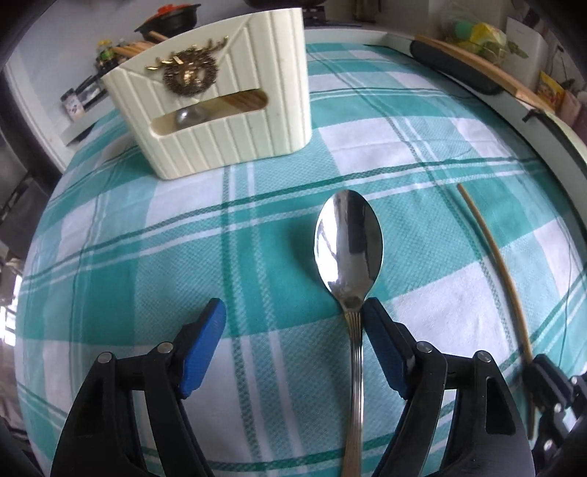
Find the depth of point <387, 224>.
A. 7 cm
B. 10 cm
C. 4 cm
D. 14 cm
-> D
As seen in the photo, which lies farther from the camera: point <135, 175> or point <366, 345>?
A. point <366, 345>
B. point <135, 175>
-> B
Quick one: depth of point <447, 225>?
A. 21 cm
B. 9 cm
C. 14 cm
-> C
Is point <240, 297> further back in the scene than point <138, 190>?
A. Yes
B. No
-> B
